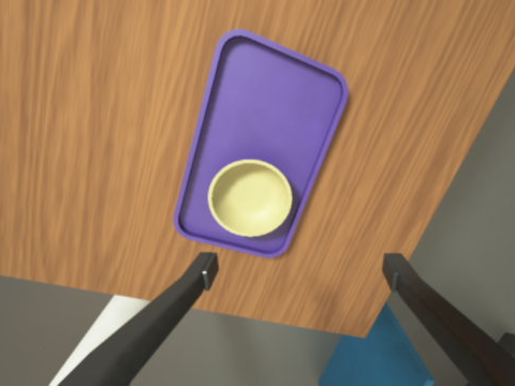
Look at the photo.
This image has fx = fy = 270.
to point at point (182, 93) how must the gripper move in left right and up down
I need it in inches. Number only. Use signs: + is right and up. -> (-4.2, +3.2)
to point at the tray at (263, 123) how must the gripper move in left right and up down
I need it in inches. Number only. Use signs: + is right and up. -> (-1.4, +2.1)
Estimate the left/right move needed to align the gripper with the bowl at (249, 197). I need it in inches. Number only. Use signs: + is right. -> -2.1
how far forward along the gripper's pointing direction is the bowl relative to the finger tips
I need it in inches. Number only. -> 5.5
Given the gripper's current pointing direction, how far ahead of the fingertips is the tray? I need it in inches. Number only. -> 5.8
